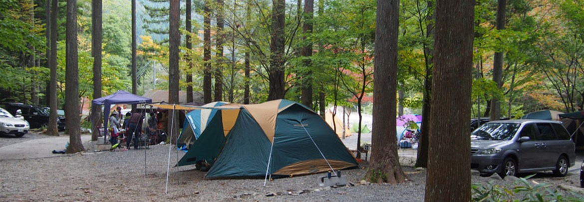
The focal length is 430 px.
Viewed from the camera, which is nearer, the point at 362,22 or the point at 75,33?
the point at 362,22

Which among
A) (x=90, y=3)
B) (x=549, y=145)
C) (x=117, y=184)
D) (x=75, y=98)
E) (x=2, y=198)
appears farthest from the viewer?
(x=90, y=3)

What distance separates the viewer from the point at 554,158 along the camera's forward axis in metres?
10.4

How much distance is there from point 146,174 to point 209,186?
99.7 inches

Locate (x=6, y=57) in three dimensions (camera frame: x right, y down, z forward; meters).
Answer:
(-14.92, -2.28, 22.66)

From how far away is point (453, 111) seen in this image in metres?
4.26

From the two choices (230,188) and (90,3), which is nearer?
(230,188)

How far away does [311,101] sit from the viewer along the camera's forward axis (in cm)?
1372

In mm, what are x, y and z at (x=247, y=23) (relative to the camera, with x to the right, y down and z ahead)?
(-1522, -2657, 14922)

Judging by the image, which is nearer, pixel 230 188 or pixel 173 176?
pixel 230 188

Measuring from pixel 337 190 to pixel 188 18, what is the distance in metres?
14.8

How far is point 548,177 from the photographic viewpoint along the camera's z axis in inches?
416

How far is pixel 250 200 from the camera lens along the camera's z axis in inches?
270

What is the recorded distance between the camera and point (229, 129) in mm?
11188

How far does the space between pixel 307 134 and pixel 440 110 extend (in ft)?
18.8

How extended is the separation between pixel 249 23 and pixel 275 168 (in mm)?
7174

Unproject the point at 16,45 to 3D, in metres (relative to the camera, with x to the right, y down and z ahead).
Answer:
(-7.89, -1.59, 12.41)

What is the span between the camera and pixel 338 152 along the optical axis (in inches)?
407

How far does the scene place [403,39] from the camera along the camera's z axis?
400 inches

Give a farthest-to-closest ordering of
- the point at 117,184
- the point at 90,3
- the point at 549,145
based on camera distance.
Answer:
the point at 90,3 > the point at 549,145 > the point at 117,184

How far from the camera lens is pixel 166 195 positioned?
7402 mm

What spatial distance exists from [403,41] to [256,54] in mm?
5903

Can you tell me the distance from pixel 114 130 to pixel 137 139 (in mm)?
885
